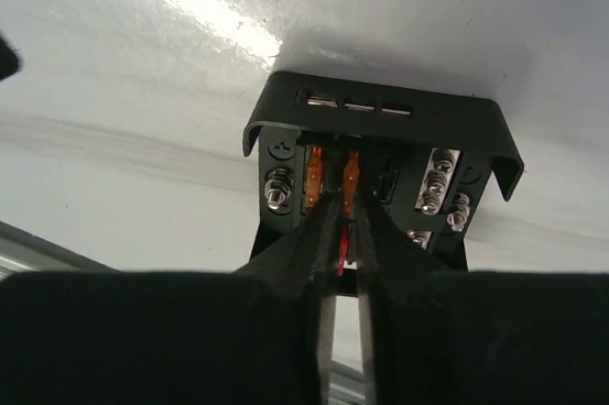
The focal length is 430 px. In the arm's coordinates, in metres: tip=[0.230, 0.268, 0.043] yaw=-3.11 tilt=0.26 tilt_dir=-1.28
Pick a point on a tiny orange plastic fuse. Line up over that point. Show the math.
Tiny orange plastic fuse: at (350, 175)
Going straight down, the gripper lands at: (339, 200)
Offset right in the image ≈ 0.004 m
Offset up in the image ≈ 0.011 m
Image right, in the arm's axes = (cos(yaw), sin(yaw)) = (cos(-3.11), sin(-3.11)) = (-1.000, -0.032)
Image up, in the arm's axes = (-sin(yaw), cos(yaw)) = (0.032, -1.000)
Move = offset right × image right + offset up × image up = 0.004 × (-1.000, -0.032) + 0.011 × (0.032, -1.000) = (-0.004, -0.011) m
Goal = tip + move = (0.230, 0.268) + (-0.004, -0.011) = (0.226, 0.257) m
Distance to move = √((-0.004)² + (-0.011)²) = 0.012 m
Lined up before moving (within 0.02 m)? 0.012 < 0.02, so yes
